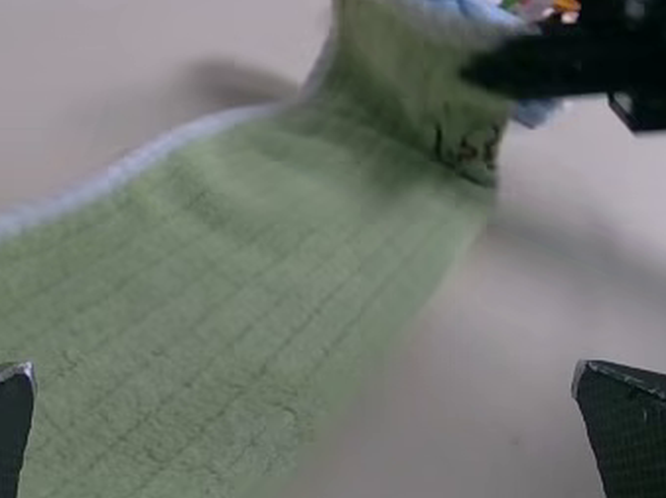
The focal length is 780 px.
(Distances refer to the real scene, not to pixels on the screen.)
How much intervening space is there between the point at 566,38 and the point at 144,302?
247 mm

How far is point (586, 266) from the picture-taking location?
1.335 feet

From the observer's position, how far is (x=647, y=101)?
0.379m

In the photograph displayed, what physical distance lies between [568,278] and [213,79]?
20.0cm

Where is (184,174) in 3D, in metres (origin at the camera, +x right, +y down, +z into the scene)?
(-0.058, -0.029, 0.299)

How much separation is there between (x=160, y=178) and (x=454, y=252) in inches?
5.40

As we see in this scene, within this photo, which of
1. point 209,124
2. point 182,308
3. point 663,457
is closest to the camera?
point 663,457

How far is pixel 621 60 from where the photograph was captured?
37.2 cm

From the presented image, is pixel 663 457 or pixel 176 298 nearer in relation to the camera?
pixel 663 457

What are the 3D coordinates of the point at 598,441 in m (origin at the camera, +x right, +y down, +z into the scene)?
(0.033, 0.025, 0.100)

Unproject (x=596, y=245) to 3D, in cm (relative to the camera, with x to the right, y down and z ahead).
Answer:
(14.0, -0.1, 43.6)

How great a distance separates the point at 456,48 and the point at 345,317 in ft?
0.582

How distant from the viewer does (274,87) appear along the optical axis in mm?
415

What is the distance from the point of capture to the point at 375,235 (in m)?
0.331

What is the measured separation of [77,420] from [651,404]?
0.459 ft

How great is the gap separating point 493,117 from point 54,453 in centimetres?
29.1

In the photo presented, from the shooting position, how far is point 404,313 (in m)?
0.295

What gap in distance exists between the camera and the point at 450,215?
0.379 m

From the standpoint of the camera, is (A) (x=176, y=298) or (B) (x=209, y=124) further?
(B) (x=209, y=124)

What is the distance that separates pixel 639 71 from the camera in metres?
0.372

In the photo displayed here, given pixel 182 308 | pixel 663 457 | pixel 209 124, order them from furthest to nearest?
1. pixel 209 124
2. pixel 182 308
3. pixel 663 457

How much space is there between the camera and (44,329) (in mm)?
203
